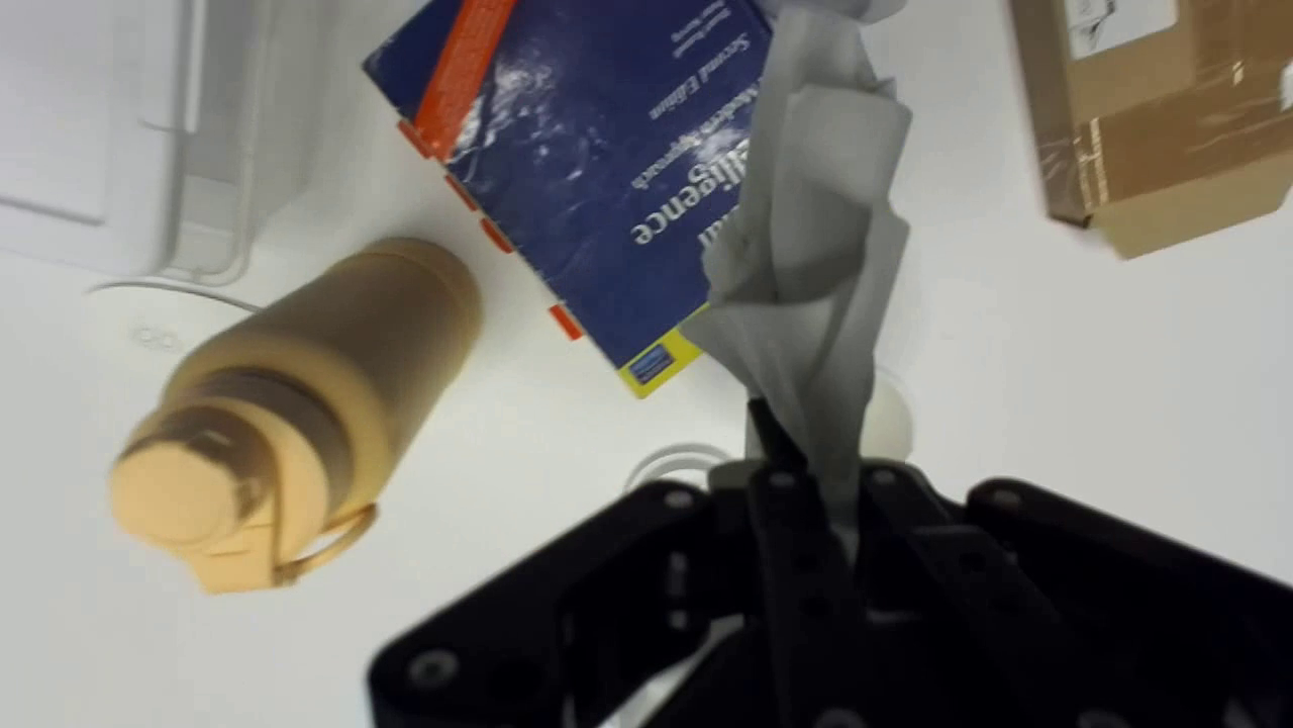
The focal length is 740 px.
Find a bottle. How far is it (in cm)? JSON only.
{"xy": [263, 453], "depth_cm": 24.4}
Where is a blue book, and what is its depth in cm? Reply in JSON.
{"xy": [577, 99], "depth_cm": 39.9}
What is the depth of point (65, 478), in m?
0.508
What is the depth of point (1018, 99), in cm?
44.6
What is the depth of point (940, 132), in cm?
45.1
